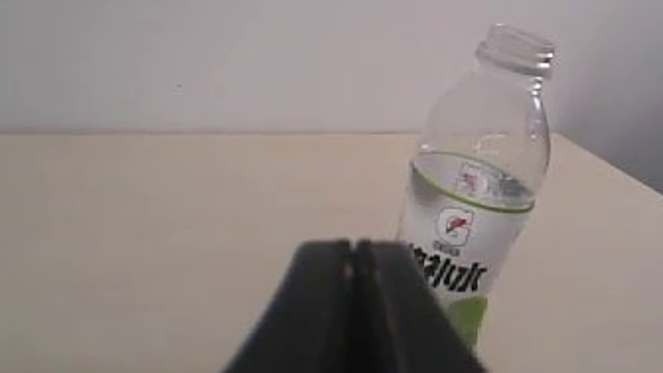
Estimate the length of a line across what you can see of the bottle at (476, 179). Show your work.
Physical span ≈ 6.6 cm
Edge pixels: (414, 156), (534, 202)
Apparent span = √((534 - 414)² + (202 - 156)²) = 129 px
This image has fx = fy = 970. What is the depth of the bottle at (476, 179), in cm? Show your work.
Depth = focal length · physical span / apparent span = 970 · 6.6 / 129 = 49.6 cm
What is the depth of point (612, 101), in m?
1.114
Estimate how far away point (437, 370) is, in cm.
8.6
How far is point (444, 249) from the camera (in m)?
0.501
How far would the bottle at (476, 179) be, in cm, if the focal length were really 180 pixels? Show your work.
Depth = focal length · physical span / apparent span = 180 · 6.6 / 129 = 9.2 cm
